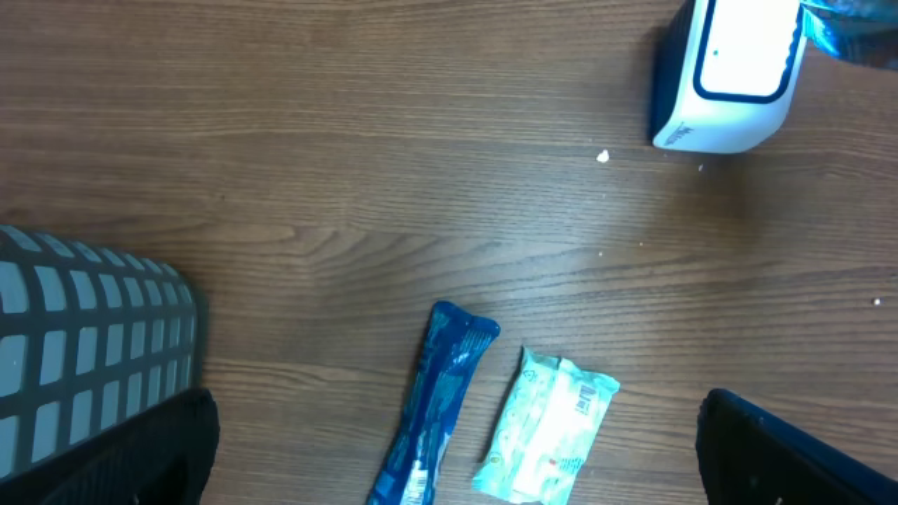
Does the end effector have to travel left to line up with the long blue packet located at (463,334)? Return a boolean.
False
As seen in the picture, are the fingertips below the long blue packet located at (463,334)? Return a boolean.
True
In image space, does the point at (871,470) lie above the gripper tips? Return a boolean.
False
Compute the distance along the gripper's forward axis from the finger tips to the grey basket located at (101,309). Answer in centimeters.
14.2cm
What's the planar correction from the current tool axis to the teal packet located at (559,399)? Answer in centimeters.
8.8cm right / 19.9cm down
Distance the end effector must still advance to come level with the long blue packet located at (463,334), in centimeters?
23.8cm
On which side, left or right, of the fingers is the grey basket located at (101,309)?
Left
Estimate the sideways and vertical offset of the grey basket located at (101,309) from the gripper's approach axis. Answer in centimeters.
19.6cm left / 6.7cm down
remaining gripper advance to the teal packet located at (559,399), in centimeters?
21.2cm
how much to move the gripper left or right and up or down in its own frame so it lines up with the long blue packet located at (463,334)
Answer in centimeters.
1.0cm right / 15.3cm down
